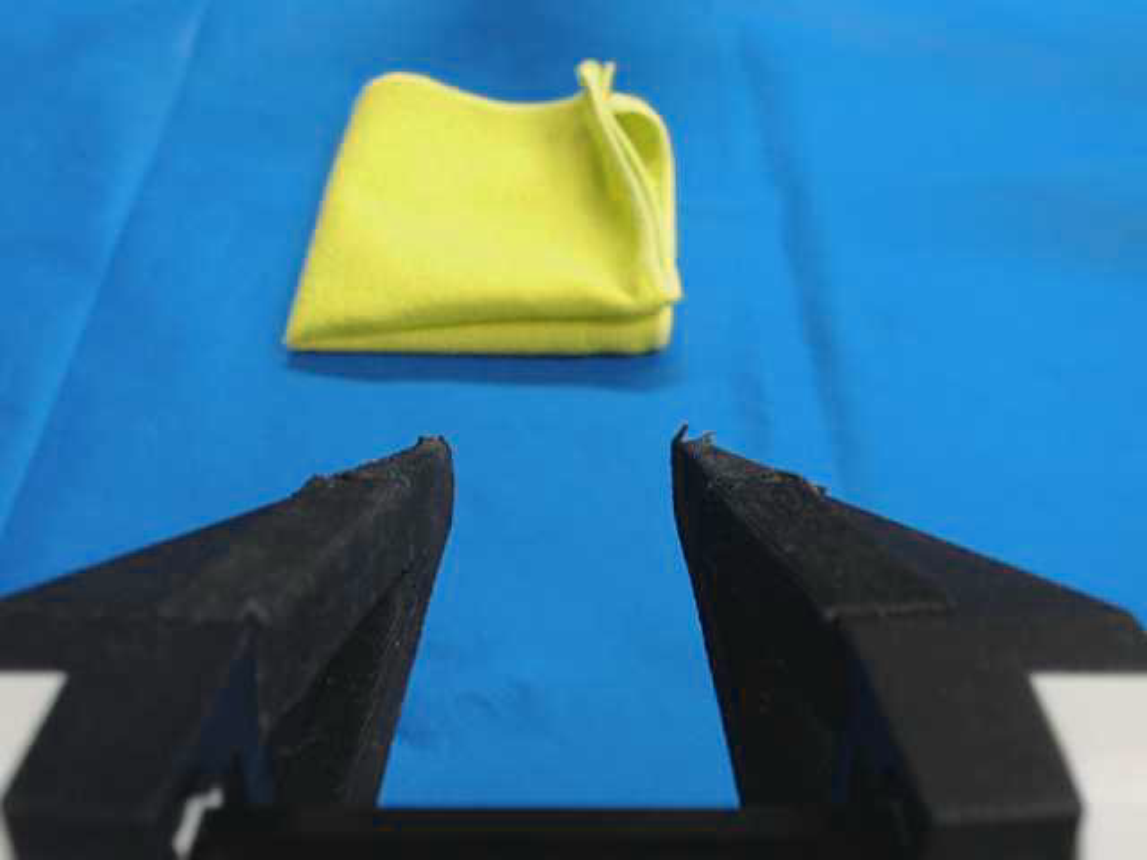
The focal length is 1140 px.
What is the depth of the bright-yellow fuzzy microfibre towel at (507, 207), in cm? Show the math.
True size ≈ 13.5 cm
Edge pixels: (321, 207), (672, 207)
Apparent size = 672 - 321 = 351 px
Depth = focal length · true size / apparent size = 1140 · 13.5 / 351 = 43.8 cm
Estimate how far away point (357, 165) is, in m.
0.45
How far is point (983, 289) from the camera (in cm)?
42.8
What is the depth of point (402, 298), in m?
0.41
